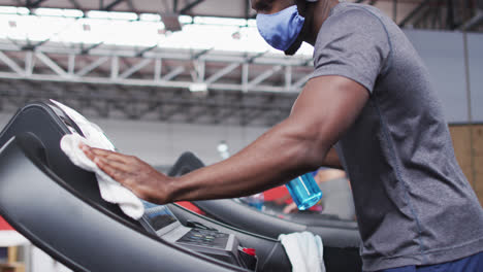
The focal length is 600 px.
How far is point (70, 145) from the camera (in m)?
1.031
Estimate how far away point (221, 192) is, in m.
0.981
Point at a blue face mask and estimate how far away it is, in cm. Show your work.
Position in the image: (281, 27)
Edges: (260, 34), (304, 19)
Span in the image = √((304 - 260)² + (34 - 19)²) = 46 px
Real span ≈ 9.6 cm
Distance from the camera = focal length · real span / span in the image = 600 · 9.6 / 46 = 125.2 cm
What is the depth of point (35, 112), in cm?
113.7
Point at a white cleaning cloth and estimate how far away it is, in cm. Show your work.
Position in the image: (89, 165)
Edges: (55, 101), (135, 218)
Span in the image = √((135 - 55)² + (218 - 101)²) = 142 px
Real span ≈ 24.5 cm
Distance from the camera = focal length · real span / span in the image = 600 · 24.5 / 142 = 103.5 cm
